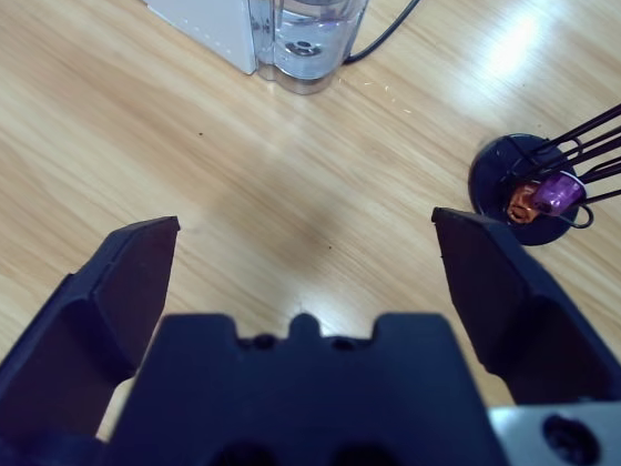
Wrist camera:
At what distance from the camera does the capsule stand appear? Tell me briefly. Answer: The z-distance from the camera to the capsule stand is 12.6 inches.
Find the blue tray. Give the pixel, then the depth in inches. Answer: I can't answer that: there isn't a blue tray in the photo.
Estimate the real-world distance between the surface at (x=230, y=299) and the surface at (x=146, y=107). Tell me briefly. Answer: From the surface at (x=230, y=299) to the surface at (x=146, y=107) it is 7.7 inches.
